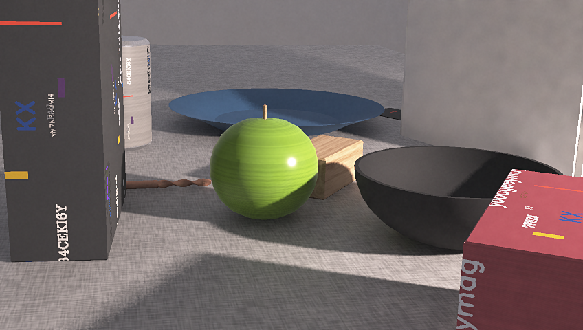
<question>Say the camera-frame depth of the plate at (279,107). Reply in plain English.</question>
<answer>The range from the camera to the plate at (279,107) is 101.0 cm.</answer>
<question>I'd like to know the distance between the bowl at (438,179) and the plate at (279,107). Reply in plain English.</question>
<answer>As the crow flies, the bowl at (438,179) to the plate at (279,107) is 42.8 cm.</answer>
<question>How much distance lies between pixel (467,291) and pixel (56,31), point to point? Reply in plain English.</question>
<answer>The straight-line distance between pixel (467,291) and pixel (56,31) is 28.3 cm.</answer>
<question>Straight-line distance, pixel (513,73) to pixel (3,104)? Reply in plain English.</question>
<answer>From pixel (513,73) to pixel (3,104) it is 47.1 cm.</answer>
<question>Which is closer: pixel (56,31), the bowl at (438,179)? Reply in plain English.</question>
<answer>Between pixel (56,31) and the bowl at (438,179), the lens is nearest to pixel (56,31).</answer>
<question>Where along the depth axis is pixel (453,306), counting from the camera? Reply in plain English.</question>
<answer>Seen from the camera, pixel (453,306) lies at a depth of 43.8 cm.</answer>
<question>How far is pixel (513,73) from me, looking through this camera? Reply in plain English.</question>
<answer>Pixel (513,73) appears at a camera distance of 73.2 cm.</answer>
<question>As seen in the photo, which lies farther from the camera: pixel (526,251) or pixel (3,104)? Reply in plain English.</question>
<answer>Depth comparison of pixel (526,251) and pixel (3,104): the farther is pixel (3,104).</answer>
